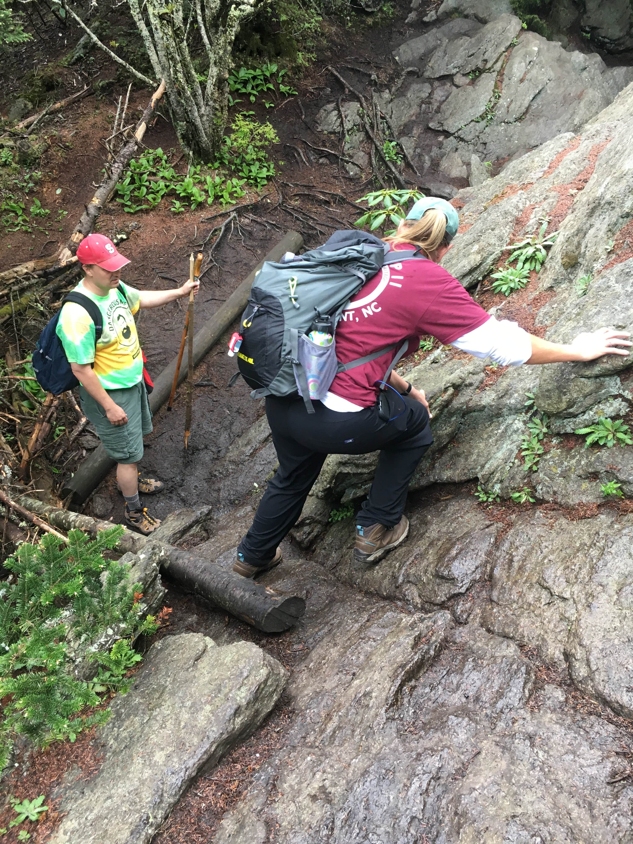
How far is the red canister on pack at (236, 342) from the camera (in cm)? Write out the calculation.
Endpoints: (239, 333), (229, 356)
Real size ~ 14.9 cm
Size in the image = sqrt((239 - 229)**2 + (356 - 333)**2) = 25 px
Focal length ~ 550 px
Distance = focal length * real size / size in the image = 550 * 14.9 / 25 = 327.8 cm
